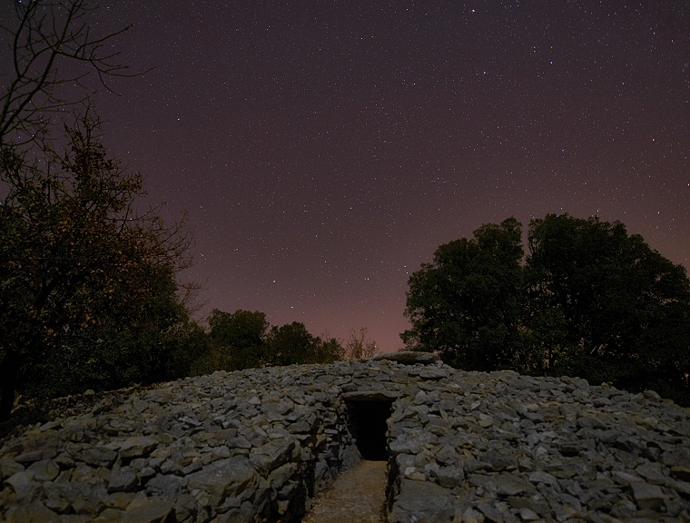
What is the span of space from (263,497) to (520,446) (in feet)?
18.7

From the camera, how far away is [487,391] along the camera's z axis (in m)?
11.0

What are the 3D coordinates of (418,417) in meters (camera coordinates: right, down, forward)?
(2.08, 4.43, 9.73)

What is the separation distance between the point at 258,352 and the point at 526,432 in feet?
91.2

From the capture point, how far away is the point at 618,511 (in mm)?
5402

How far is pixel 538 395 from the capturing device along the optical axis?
10.6 m

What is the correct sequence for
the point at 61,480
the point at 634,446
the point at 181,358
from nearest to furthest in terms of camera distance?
the point at 61,480, the point at 634,446, the point at 181,358

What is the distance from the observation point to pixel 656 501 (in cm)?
537

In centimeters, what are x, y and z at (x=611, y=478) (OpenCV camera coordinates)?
(482, 391, 618)

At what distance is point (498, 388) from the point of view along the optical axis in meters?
11.2

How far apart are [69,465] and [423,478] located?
6721mm

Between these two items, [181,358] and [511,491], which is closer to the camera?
[511,491]

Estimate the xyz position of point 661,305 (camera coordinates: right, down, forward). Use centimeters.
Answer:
(1718, 239, 1855)

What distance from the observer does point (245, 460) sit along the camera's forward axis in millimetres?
7258

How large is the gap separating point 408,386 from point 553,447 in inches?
198

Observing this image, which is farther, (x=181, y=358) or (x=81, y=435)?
(x=181, y=358)

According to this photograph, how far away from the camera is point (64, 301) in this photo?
29.2 ft

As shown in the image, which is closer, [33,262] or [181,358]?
[33,262]

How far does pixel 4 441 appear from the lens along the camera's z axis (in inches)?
274

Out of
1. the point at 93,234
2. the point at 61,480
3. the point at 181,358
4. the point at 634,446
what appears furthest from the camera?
the point at 181,358

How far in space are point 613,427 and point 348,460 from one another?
7.70 meters

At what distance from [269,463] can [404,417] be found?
409 cm

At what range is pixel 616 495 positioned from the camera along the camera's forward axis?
5.72 metres
